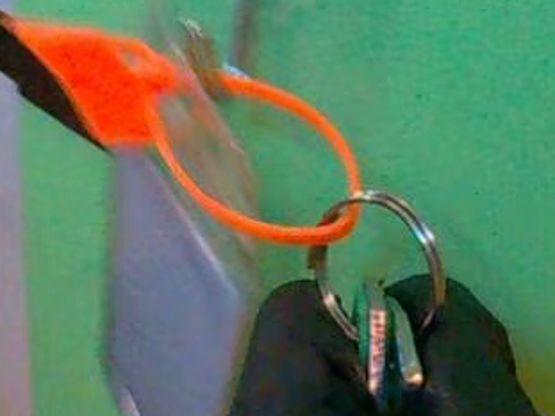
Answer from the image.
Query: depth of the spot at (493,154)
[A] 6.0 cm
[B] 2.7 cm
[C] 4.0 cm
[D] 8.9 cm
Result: D
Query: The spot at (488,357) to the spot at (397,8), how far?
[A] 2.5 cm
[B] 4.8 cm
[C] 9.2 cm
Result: B
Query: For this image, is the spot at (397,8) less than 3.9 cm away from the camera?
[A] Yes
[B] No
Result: B
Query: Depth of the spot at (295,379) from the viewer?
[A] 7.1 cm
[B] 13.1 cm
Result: A
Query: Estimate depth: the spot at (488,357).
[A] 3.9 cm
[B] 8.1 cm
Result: B
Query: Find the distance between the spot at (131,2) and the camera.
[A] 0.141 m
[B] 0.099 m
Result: A
